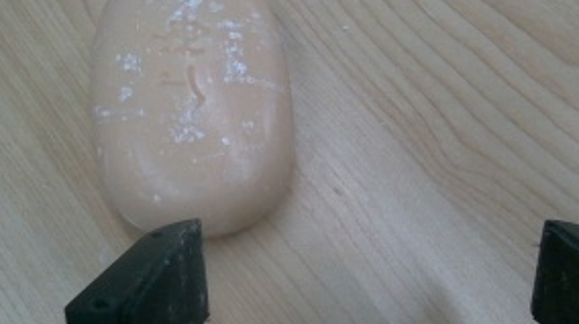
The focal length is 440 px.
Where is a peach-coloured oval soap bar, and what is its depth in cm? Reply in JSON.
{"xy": [194, 123], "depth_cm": 11.7}
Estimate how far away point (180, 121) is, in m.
0.117
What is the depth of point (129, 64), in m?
0.122
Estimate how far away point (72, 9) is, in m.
0.159
